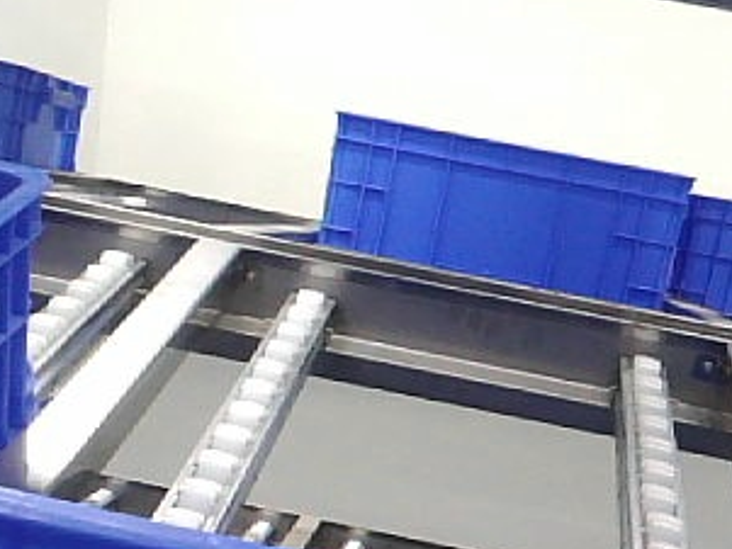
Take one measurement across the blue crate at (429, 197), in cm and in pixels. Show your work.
True span ≈ 41.6 cm
Opposite edges: (331, 179), (678, 244)
Span in the image = √((678 − 331)² + (244 − 179)²) = 353 px
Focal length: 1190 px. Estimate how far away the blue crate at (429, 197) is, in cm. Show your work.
Distance = focal length × true span / span in the image = 1190 × 41.6 / 353 = 140.2 cm
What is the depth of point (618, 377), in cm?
105.4
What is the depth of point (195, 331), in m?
1.01
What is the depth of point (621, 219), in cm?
140.6
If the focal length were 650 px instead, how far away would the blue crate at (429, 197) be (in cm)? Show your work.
Distance = focal length × true span / span in the image = 650 × 41.6 / 353 = 76.6 cm
